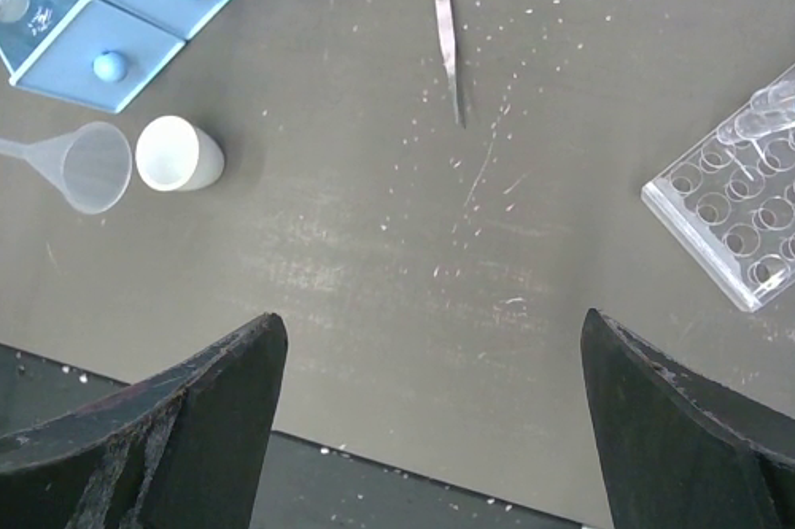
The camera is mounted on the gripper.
If you covered the half of the photo that does show the funnel, which half would stay visible, right or left?
=> right
Which way should the gripper drift, left or right, to steer clear of the funnel?
=> right
